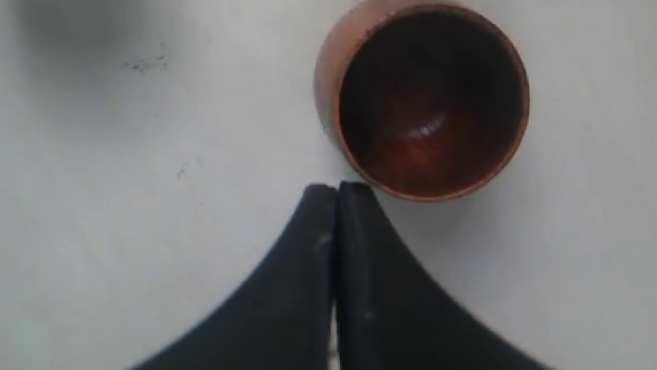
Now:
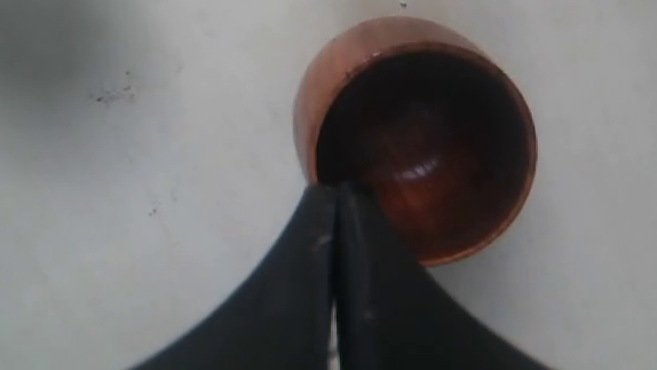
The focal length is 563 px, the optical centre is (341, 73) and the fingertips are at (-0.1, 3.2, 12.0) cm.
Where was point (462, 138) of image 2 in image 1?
[463, 100]
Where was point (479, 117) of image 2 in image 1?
[478, 78]
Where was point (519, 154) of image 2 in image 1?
[513, 104]
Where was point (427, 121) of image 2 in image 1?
[434, 82]
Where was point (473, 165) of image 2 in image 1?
[472, 123]
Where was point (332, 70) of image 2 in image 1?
[353, 30]
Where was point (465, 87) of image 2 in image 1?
[467, 51]
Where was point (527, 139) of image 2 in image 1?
[521, 88]
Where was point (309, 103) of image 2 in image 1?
[331, 62]
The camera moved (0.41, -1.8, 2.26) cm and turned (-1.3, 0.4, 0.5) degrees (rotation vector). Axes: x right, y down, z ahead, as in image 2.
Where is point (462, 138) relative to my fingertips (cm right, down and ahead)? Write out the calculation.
In image 1: (463, 100)
Lens distortion: small
Without the rotation = (463, 100) rotated by (1.3, -0.4, -0.5) degrees = (459, 86)
Disparity in y = 86 − 138 = -52 px
Pixels from centre = 86 − 73 = 13 px
Depth = (focal length × move down − pixels from centre × move ahead) / disparity = (563 × (-1.8) − 13 × 2.26) / (-52) = (-1013.4 − 29.38) / (-52) = -1042.78 / (-52) = 20.1 cm
Right of the camera = (x − centre x) × depth / focal length = (462 − 341) × 20.1 / 563 = 4.3 cm
Down from the camera = (y − centre y) × depth / focal length = (138 − 73) × 20.1 / 563 = 2.3 cm
Offset = (right, down, depth) − fingertips = (4.3, 2.3, 20.1) − (-0.1, 3.2, 12.0) = (4.4, -0.9, 8.1) cm
If I closed now, would that point be between the fingertips? no
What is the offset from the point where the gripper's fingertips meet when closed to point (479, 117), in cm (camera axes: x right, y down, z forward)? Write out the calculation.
In image 1: (478, 78)
Lens distortion: small
Without the rotation = (478, 78) rotated by (1.3, -0.4, -0.5) degrees = (474, 64)
Disparity in y = 64 − 117 = -53 px
Pixels from centre = 64 − 73 = -9 px
Depth = (focal length × move down − pixels from centre × move ahead) / disparity = (563 × (-1.8) − (-9) × 2.26) / (-53) = (-1013.4 − (-20.34)) / (-53) = -993.06 / (-53) = 18.7 cm
Right of the camera = (x − centre x) × depth / focal length = (479 − 341) × 18.7 / 563 = 4.6 cm
Down from the camera = (y − centre y) × depth / focal length = (117 − 73) × 18.7 / 563 = 1.5 cm
Offset = (right, down, depth) − fingertips = (4.6, 1.5, 18.7) − (-0.1, 3.2, 12.0) = (4.7, -1.7, 6.7) cm
If I closed now, would that point be between the fingertips? no
